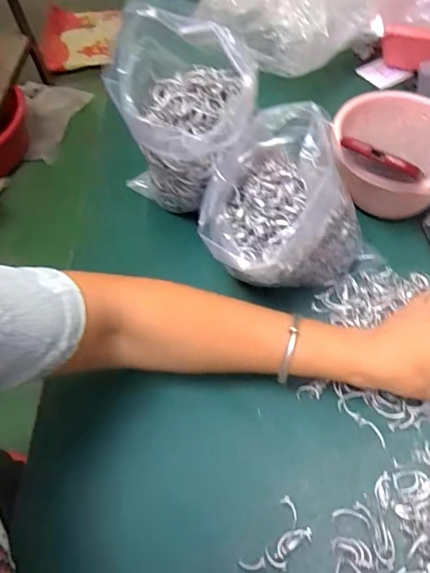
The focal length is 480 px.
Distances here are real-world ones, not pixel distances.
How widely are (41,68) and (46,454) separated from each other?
67.55 inches

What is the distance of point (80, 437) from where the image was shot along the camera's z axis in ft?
1.42

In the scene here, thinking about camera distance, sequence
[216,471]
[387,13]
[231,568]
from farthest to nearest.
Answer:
[387,13]
[216,471]
[231,568]

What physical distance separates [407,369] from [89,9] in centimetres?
210.4

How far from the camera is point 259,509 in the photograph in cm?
39.1

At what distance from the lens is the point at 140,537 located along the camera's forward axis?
0.39 metres

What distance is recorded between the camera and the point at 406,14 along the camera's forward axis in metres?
0.62

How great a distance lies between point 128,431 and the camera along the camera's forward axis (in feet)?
1.42

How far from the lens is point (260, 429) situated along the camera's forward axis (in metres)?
0.42

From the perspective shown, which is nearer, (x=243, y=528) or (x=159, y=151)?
(x=243, y=528)

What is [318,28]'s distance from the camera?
588 millimetres

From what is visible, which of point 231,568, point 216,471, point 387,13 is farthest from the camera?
point 387,13

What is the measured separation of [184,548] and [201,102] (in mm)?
371

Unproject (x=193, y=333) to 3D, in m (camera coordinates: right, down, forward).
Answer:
(-0.014, 0.036, 0.379)

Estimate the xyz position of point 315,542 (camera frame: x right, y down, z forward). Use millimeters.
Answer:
(80, 197, 374)

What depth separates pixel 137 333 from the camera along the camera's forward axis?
0.38 meters

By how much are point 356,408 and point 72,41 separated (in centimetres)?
189.4

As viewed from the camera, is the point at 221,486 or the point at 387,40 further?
the point at 387,40

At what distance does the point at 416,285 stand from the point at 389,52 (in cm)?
37.3

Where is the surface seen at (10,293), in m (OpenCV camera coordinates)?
(-0.118, 0.004, 0.306)

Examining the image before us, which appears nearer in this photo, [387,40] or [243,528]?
[243,528]

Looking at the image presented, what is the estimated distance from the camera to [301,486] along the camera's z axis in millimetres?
396

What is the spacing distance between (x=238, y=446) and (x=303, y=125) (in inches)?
11.72
